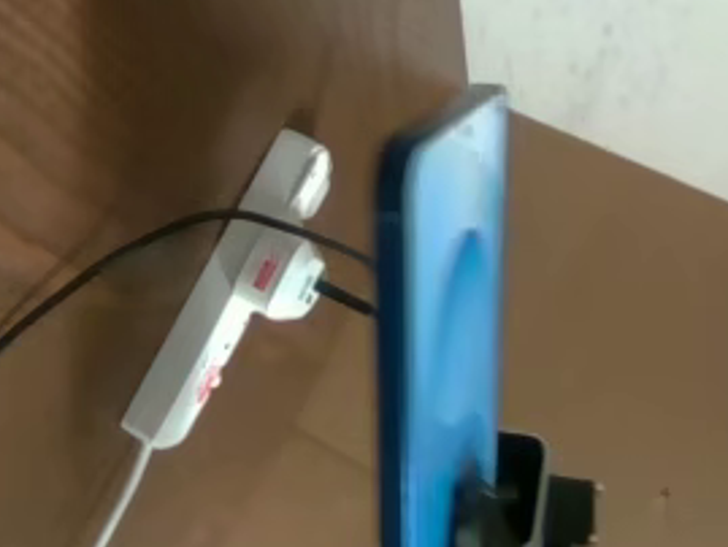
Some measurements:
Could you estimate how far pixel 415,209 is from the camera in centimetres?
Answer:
15.6 centimeters.
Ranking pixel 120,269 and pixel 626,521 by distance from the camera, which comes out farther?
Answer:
Pixel 626,521.
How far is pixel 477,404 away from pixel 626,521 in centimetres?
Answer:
70.8 centimeters.
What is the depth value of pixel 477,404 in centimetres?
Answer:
22.1 centimeters.
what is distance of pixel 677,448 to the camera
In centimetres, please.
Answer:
86.1 centimeters.
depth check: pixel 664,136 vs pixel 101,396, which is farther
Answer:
Pixel 664,136.
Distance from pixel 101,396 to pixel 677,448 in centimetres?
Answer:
59.5 centimeters.
